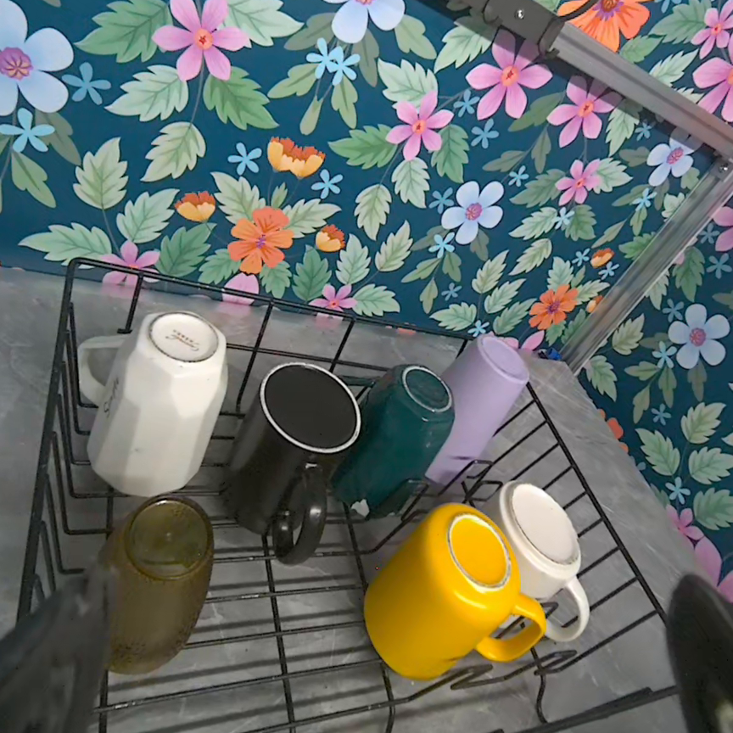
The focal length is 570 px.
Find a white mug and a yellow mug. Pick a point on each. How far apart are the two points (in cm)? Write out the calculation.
White mug: pixel (159, 397), depth ≈ 36.4 cm
Yellow mug: pixel (442, 599), depth ≈ 36.7 cm
Difference in the image plane ≈ 21.9 cm
Depth difference = 36.7 - 36.4 = 0.3 cm
Straight-line distance = √(difference in the image plane² + depth difference²) = √(21.9² + 0.3²) = 21.9 cm
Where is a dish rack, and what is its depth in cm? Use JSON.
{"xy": [278, 691], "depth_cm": 38.7}
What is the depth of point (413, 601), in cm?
38.3
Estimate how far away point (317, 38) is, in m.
0.533
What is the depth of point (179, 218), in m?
0.593
